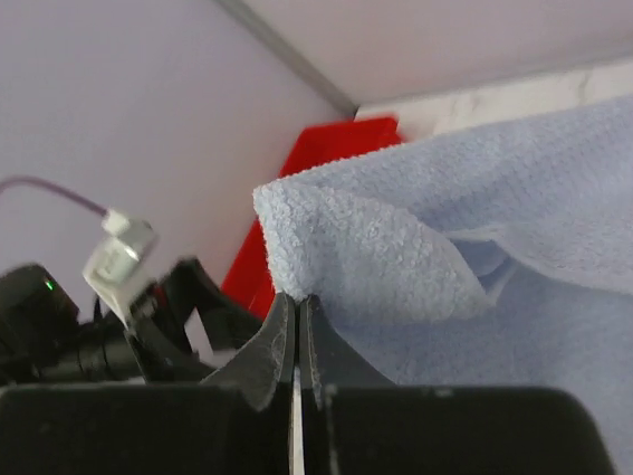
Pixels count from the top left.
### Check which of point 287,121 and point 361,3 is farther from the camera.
Point 287,121

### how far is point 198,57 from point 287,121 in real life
Roughly 8.8 inches

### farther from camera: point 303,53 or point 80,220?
Point 303,53

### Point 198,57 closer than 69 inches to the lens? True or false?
True

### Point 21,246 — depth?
Roughly 27.8 inches

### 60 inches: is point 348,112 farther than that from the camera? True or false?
False

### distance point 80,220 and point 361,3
Roughly 23.6 inches

